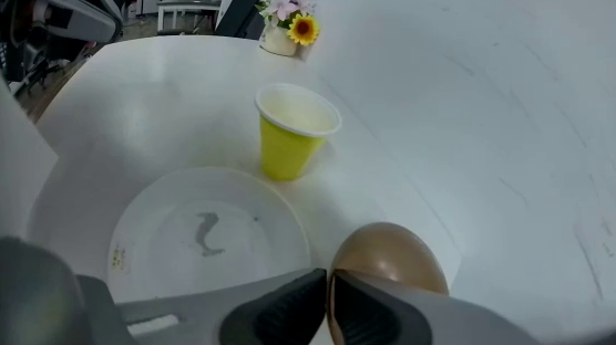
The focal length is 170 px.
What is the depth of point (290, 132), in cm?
12.4
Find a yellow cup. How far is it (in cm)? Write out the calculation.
Location: (299, 119)
Endpoints: (260, 132), (335, 132)
Apparent size = 335 - 260 = 75 px
Actual size ~ 6.3 cm
Depth = focal length * actual size / apparent size = 170 * 6.3 / 75 = 14.3 cm
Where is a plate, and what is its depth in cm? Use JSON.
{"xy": [203, 230], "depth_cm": 11.4}
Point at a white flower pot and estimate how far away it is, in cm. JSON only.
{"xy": [275, 39], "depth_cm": 36.9}
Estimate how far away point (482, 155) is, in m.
0.197
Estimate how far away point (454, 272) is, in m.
0.214
